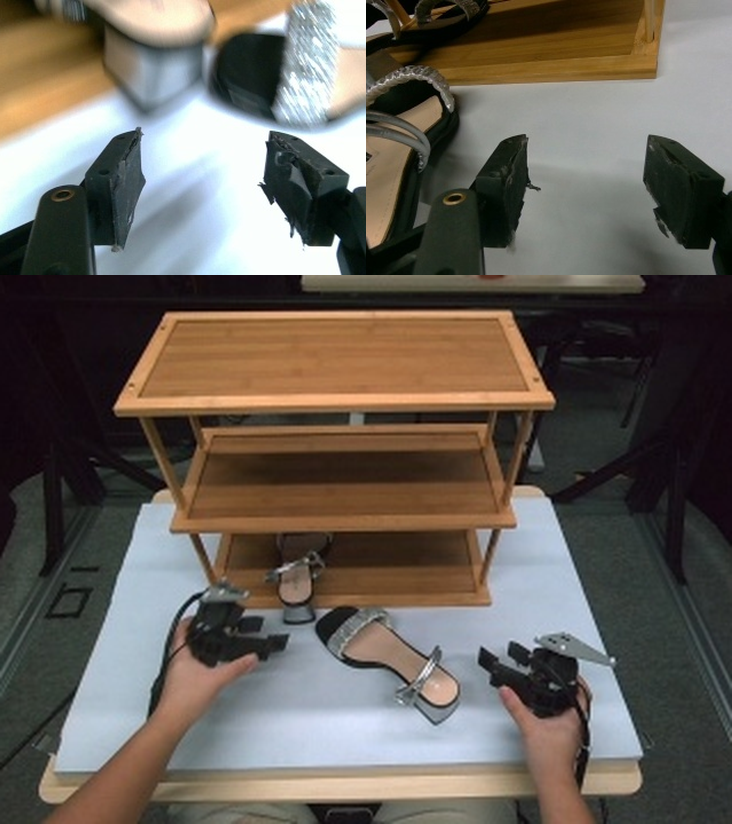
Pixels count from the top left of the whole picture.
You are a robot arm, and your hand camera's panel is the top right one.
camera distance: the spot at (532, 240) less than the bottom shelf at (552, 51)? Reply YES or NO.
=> YES.
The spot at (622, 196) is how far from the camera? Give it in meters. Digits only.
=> 0.131
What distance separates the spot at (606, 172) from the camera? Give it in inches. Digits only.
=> 5.6
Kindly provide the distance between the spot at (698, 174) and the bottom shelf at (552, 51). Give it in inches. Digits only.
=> 8.1
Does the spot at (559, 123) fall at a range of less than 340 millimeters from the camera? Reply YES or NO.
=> YES.
